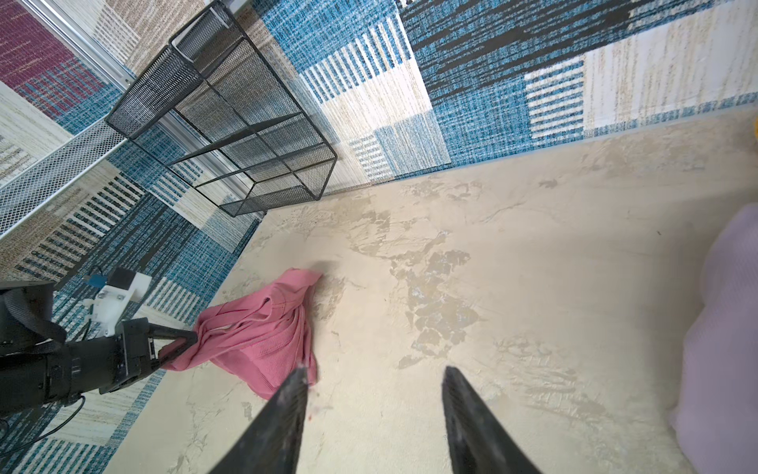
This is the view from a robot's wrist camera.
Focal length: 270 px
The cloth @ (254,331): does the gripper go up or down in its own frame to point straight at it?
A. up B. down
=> B
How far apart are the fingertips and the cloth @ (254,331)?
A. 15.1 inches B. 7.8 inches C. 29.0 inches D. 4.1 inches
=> A
